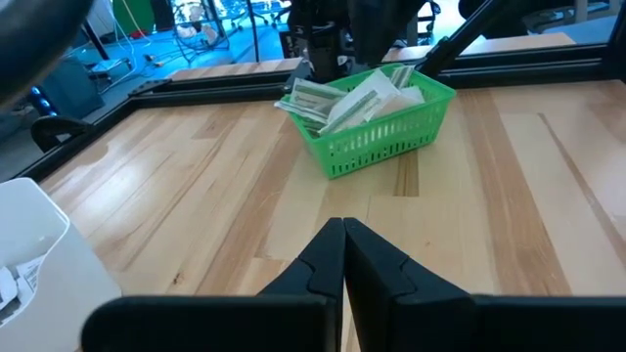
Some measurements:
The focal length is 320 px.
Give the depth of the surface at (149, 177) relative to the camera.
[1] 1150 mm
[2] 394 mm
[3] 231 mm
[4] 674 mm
2

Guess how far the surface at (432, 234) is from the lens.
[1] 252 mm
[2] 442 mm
1

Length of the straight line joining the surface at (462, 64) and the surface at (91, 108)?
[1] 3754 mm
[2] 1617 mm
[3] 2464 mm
1

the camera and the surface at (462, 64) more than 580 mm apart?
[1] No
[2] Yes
1

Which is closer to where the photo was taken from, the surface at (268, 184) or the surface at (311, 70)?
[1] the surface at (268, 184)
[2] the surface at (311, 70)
1

